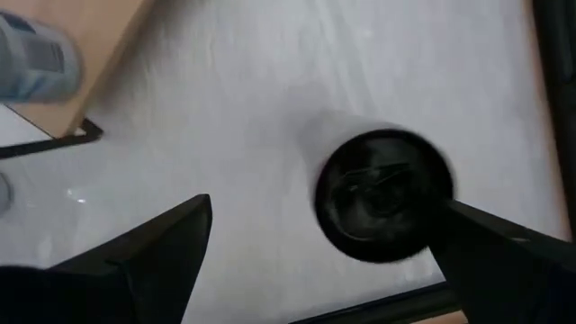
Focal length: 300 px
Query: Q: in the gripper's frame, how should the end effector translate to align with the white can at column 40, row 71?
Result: 16.3 cm to the left, 4.5 cm up
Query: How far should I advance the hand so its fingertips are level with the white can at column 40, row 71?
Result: 9.4 cm
